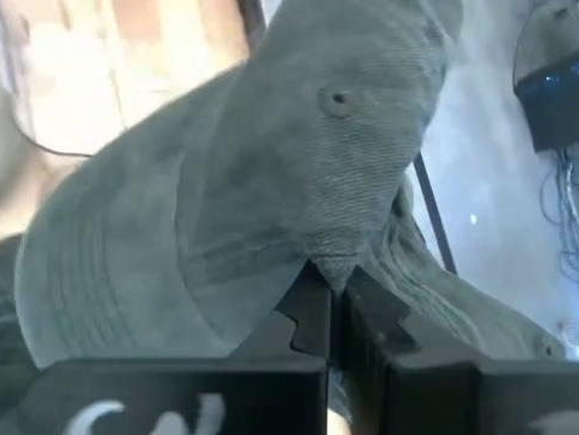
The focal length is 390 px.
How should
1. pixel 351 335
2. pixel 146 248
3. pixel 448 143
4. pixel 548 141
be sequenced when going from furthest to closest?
pixel 548 141 > pixel 448 143 > pixel 146 248 > pixel 351 335

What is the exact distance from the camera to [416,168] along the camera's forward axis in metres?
1.874

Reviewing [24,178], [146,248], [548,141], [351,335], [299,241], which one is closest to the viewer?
[351,335]

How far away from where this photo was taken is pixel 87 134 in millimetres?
357

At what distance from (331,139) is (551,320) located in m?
2.597

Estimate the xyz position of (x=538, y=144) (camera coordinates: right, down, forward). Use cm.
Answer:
(153.9, -45.0, 242.1)

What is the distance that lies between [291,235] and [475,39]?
2703mm

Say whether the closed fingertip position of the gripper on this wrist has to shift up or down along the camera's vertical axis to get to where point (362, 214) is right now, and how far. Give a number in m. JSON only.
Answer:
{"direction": "up", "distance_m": 0.019}

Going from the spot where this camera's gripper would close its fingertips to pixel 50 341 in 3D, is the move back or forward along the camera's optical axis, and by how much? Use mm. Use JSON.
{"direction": "forward", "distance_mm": 40}

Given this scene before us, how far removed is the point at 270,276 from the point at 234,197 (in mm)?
25

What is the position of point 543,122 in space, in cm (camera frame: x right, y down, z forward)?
(154.0, -57.4, 237.6)

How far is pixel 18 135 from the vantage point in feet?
1.072

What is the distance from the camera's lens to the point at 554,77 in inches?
89.62

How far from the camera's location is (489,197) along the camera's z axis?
6.867 ft

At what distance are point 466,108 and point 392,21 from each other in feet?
7.620

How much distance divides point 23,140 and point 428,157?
1.842m

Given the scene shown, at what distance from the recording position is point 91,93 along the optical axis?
365 millimetres

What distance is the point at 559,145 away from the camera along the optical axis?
234.6 cm

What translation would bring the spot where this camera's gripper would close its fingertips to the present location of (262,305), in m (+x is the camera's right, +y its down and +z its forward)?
(-0.017, 0.007, 0.006)

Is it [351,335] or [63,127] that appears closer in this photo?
[351,335]

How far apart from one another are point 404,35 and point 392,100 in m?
0.017

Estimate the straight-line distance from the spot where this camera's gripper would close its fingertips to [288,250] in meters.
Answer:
0.015

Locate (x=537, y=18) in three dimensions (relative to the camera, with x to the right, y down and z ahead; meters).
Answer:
(1.719, -1.375, 2.712)

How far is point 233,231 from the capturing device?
0.117 meters

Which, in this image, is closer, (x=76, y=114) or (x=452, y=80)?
(x=76, y=114)

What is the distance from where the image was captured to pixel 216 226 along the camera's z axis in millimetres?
121
